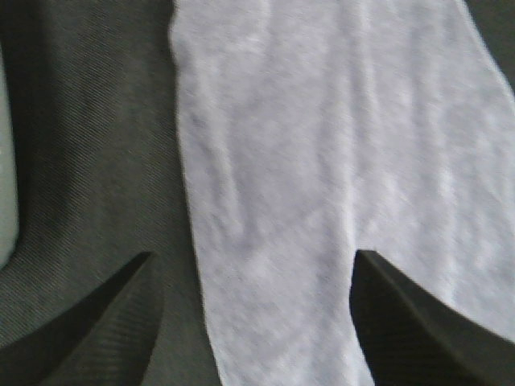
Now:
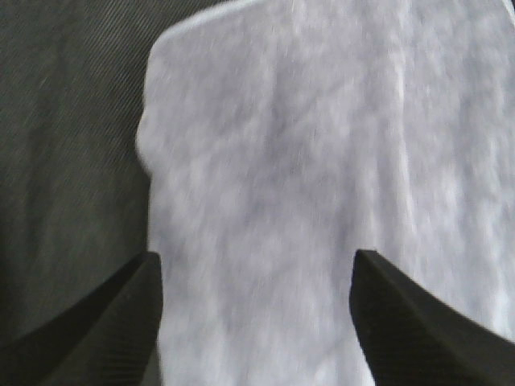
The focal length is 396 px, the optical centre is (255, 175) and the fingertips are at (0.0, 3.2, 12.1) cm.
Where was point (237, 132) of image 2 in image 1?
[245, 41]
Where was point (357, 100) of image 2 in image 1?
[333, 27]
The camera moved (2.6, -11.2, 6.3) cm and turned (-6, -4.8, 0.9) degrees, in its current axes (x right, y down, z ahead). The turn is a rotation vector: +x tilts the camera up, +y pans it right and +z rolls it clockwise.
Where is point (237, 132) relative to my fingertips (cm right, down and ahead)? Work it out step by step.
Match in image 1: (245, 41)
Lens distortion: small
Corrected for the turn = (245, 41) rotated by (6, 4.8, -0.9) degrees = (276, -7)
Disparity in y = -7 - 132 = -139 px
Pixels from centre = -7 - 175 = -182 px
Depth = (focal length × move down - pixels from centre × move ahead) / disparity = (396 × (-11.2) - (-182) × 6.3) / (-139) = (-4435.2 - (-1146.6)) / (-139) = -3288.6 / (-139) = 23.7 cm
Right of the camera = (x - centre x) × depth / focal length = (237 - 255) × 23.7 / 396 = -1.1 cm
Down from the camera = (y - centre y) × depth / focal length = (132 - 175) × 23.7 / 396 = -2.6 cm
From the fingertips = (right, down, depth) - fingertips = (-1.1, -2.6, 23.7) - (0.0, 3.2, 12.1) = (-1.1, -5.8, 11.6) cm
If I closed now, would that point be between the fingertips? no
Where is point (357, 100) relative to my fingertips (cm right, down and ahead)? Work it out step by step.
Match in image 1: (333, 27)
Lens distortion: small
Corrected for the turn = (333, 27) rotated by (6, 4.8, -0.9) degrees = (370, -28)
Disparity in y = -28 - 100 = -128 px
Pixels from centre = -28 - 175 = -203 px
Depth = (focal length × move down - pixels from centre × move ahead) / disparity = (396 × (-11.2) - (-203) × 6.3) / (-128) = (-4435.2 - (-1278.9)) / (-128) = -3156.3 / (-128) = 24.7 cm
Right of the camera = (x - centre x) × depth / focal length = (357 - 255) × 24.7 / 396 = 6.4 cm
Down from the camera = (y - centre y) × depth / focal length = (100 - 175) × 24.7 / 396 = -4.7 cm
From the fingertips = (right, down, depth) - fingertips = (6.4, -4.7, 24.7) - (0.0, 3.2, 12.1) = (6.4, -7.9, 12.6) cm
If I closed now, would that point be between the fingertips? no
